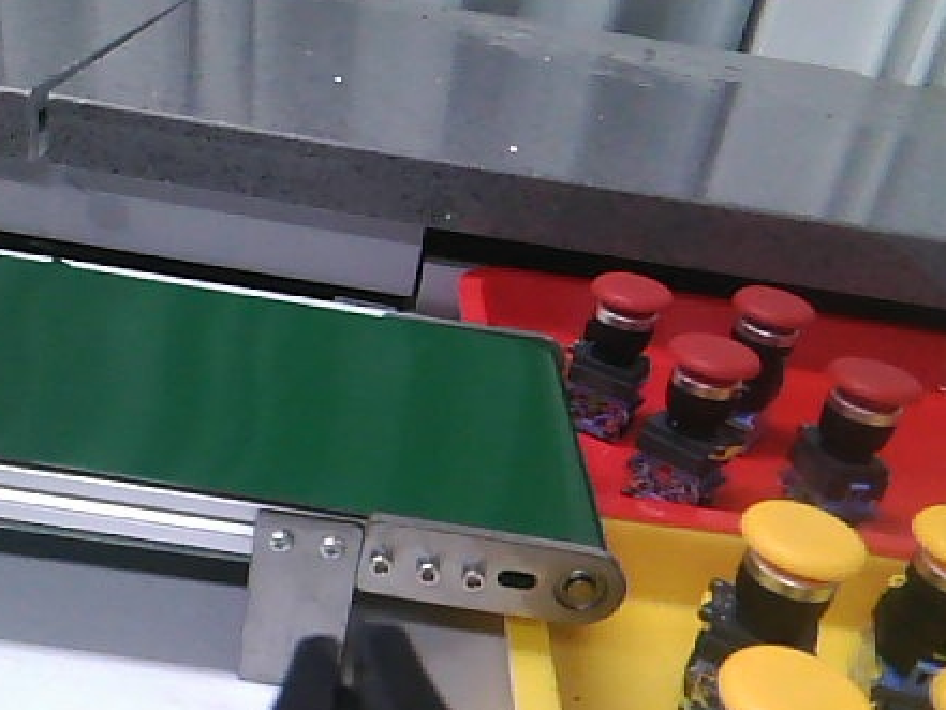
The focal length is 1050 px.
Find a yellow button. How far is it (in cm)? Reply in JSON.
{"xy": [799, 706], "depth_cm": 26.5}
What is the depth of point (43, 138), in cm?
60.5
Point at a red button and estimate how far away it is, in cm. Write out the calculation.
Position in the image: (713, 359)
Edges: (674, 359), (758, 359)
Apparent span = 758 - 674 = 84 px
Actual span ≈ 3.5 cm
Distance = focal length * actual span / apparent span = 1050 * 3.5 / 84 = 43.8 cm
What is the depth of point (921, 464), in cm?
54.7
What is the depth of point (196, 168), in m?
0.600
